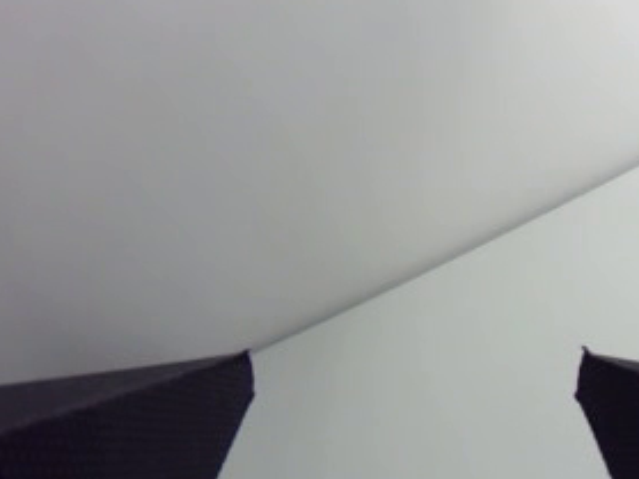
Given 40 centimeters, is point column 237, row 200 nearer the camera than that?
Nope.
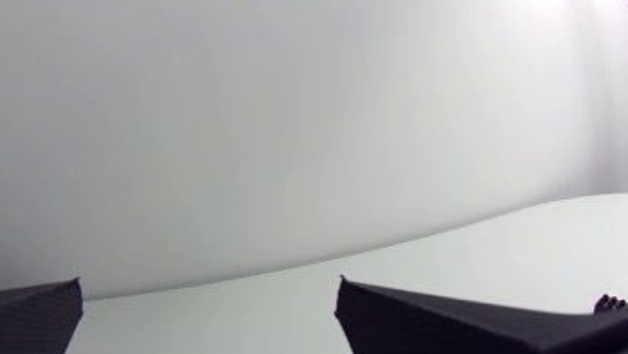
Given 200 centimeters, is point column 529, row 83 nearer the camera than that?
Yep.
